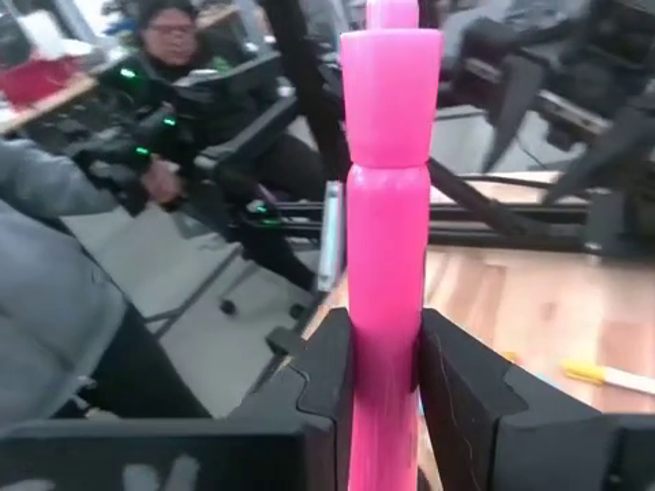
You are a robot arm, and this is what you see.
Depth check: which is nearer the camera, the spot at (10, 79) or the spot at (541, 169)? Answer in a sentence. That would be the spot at (541, 169).
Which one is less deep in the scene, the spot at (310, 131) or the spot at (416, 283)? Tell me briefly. The spot at (416, 283).
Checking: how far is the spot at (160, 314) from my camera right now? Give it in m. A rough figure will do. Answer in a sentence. It's 2.20 m away.
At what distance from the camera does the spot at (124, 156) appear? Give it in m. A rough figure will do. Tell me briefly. Around 0.62 m.
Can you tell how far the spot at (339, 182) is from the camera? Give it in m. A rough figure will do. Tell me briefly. Maybe 0.61 m.
